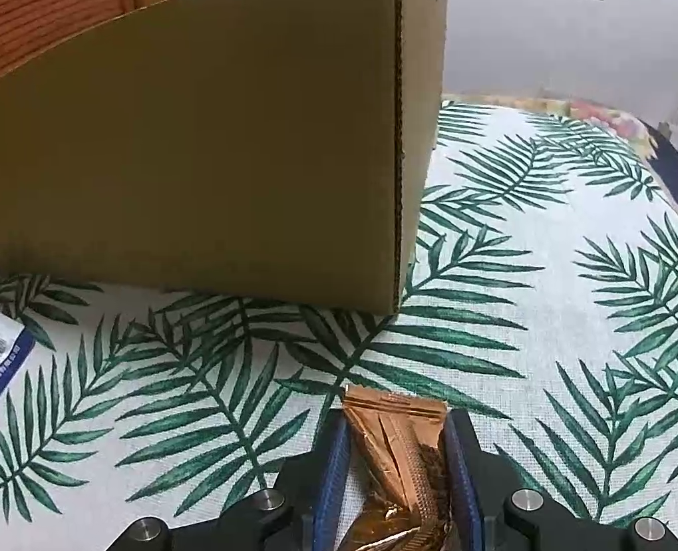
1. Estimate the distance between the camera and the surface at 537,462. (in inches)
Seen from the camera, the surface at 537,462 lies at a depth of 4.2 in.
2. In this picture, how far from the camera is the surface at 130,178, in inches?
The picture puts the surface at 130,178 at a depth of 5.4 in.
3. Distance of the surface at 442,133 relative to the surface at 94,205, in inches?
Measured in 3D, the distance from the surface at 94,205 to the surface at 442,133 is 9.3 in.
4. Give the range difference of the surface at 442,133 relative to the surface at 368,201. (in inches)
Seen from the camera, the surface at 442,133 lies further off than the surface at 368,201 by about 6.4 in.
5. Tell me the distance from the viewpoint to the surface at 545,111. (in inches)
The distance between the camera and the surface at 545,111 comes out to 38.4 in.
6. Looking at this photo, what's the depth of the surface at 316,287, in inches?
The estimated depth of the surface at 316,287 from the camera is 6.1 in.
7. what depth is the surface at 94,205 at
(in inches)
By my estimate, the surface at 94,205 is 6.0 in from the camera.
8. Distance, the surface at 130,178 to the surface at 316,287, in inches?
In the real scene, the surface at 130,178 and the surface at 316,287 are separated by 3.3 in, point to point.
